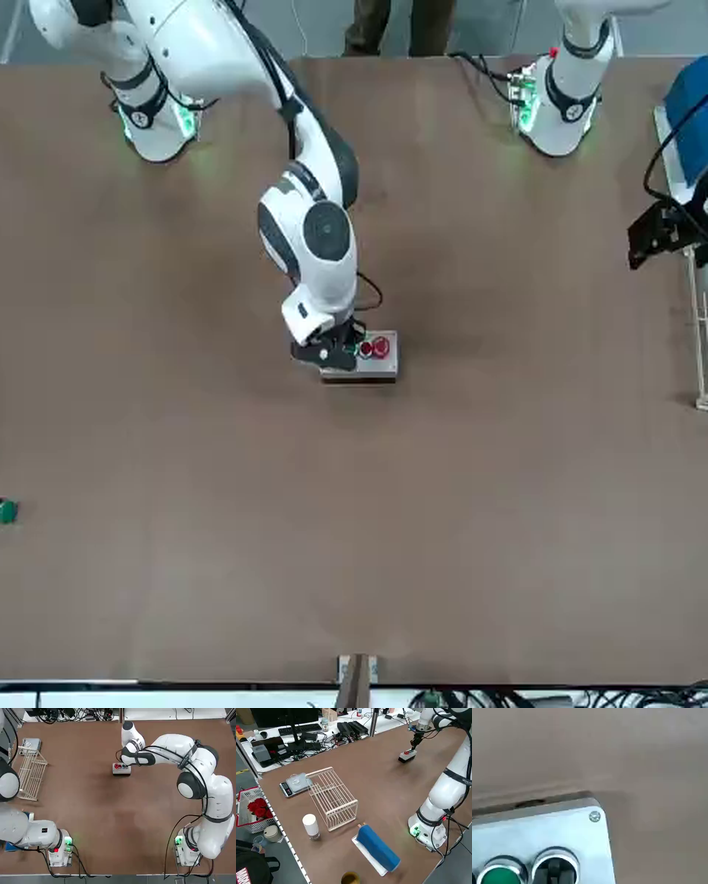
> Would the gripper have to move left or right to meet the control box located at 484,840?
left
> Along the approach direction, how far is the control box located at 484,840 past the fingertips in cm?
1.6
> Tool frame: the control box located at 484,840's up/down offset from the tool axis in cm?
up: 1.9
